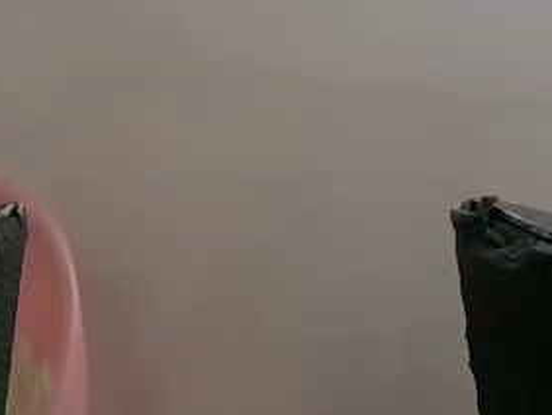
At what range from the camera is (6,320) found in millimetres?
90

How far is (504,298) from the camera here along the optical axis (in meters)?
0.091

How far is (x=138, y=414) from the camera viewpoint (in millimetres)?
192

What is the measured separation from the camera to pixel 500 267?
9.1 cm

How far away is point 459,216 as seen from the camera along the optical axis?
107mm

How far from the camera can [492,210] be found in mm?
101
